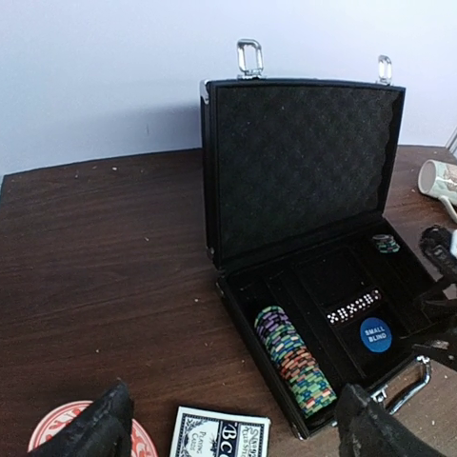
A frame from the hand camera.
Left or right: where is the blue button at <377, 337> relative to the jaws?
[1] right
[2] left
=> 1
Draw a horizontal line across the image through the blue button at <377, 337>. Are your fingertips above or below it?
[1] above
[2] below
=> 2
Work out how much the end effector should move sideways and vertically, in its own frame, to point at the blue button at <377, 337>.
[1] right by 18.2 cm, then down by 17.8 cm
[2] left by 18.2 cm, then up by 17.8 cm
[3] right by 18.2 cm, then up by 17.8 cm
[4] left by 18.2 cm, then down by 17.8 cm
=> 1
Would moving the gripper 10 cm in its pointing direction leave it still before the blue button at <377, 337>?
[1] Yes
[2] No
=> 1
